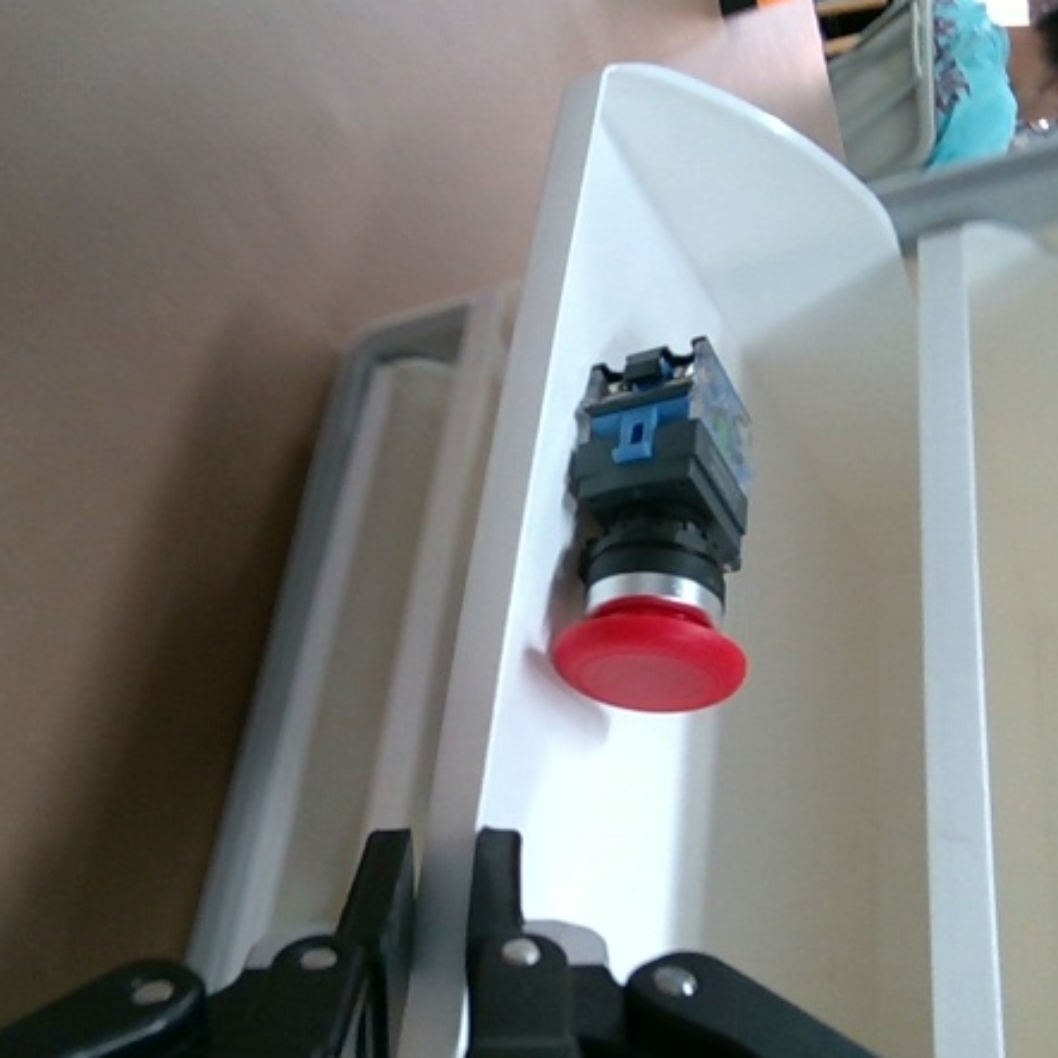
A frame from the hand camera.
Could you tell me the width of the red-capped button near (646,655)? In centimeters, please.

Maybe 3.8 cm.

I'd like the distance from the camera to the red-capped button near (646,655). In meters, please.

It's about 0.182 m away.

